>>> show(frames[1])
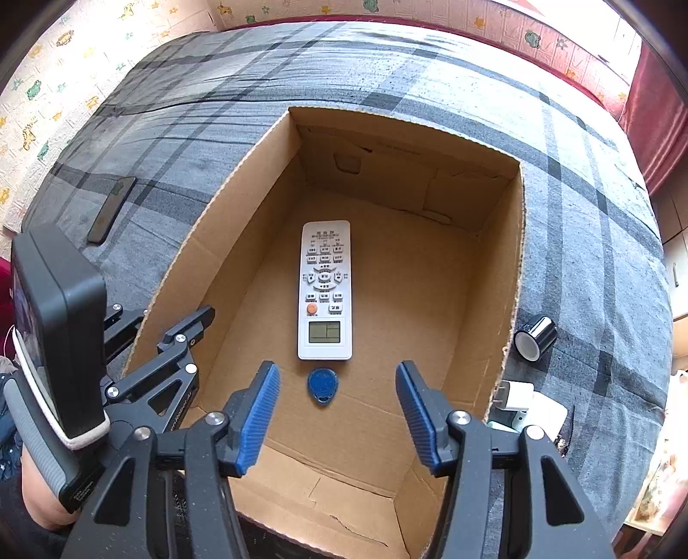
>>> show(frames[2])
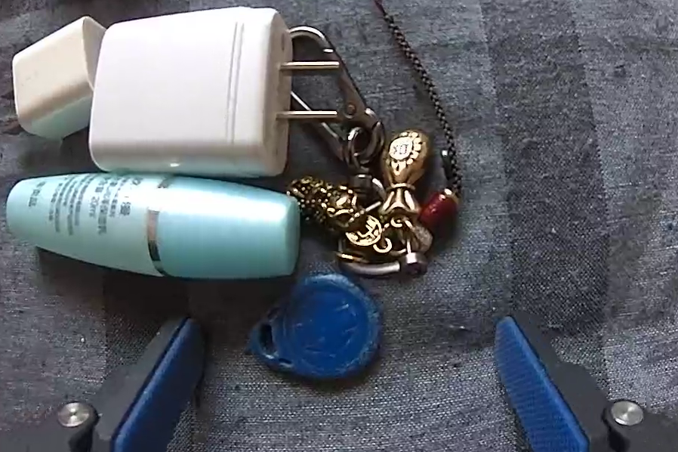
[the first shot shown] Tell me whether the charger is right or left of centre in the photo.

right

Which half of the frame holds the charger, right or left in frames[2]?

left

